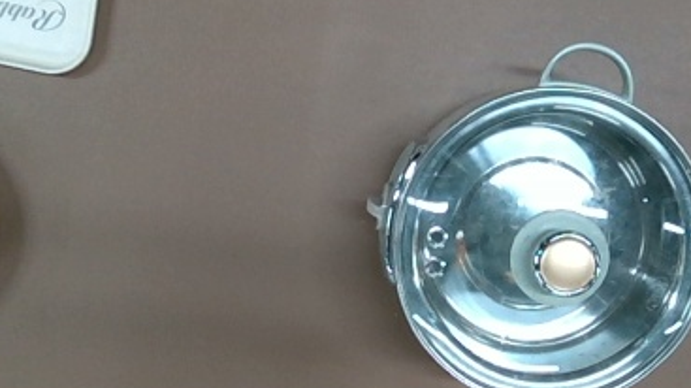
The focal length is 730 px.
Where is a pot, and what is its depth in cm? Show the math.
Pixel: (545, 221)
Opposite edges: (412, 327), (690, 161)
Size in pixels = √((690 - 412)² + (327 - 161)²) = 324 px
True size ≈ 24.2 cm
Distance from the camera = focal length · true size / size in pixels = 730 · 24.2 / 324 = 54.5 cm
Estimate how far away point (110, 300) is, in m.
0.663
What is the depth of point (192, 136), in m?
0.648
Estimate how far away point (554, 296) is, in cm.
50.6
